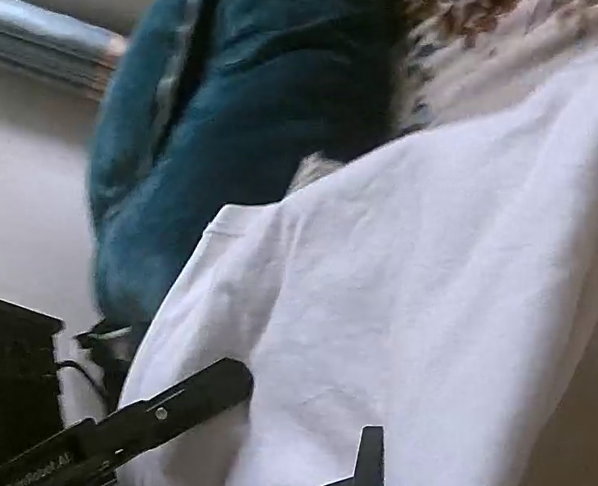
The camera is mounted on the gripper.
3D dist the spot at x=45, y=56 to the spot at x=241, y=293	226.9 centimetres.
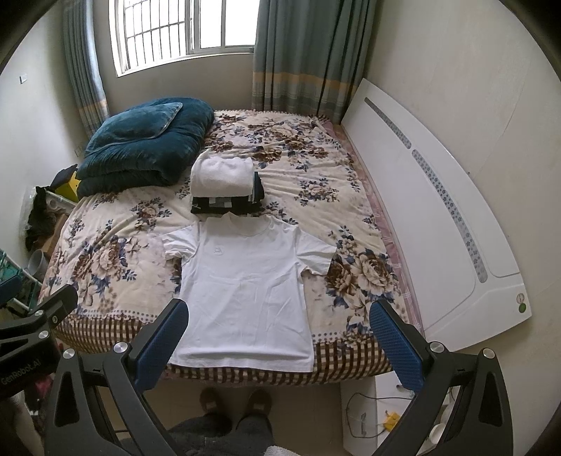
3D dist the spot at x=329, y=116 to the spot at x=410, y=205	143.0 centimetres.
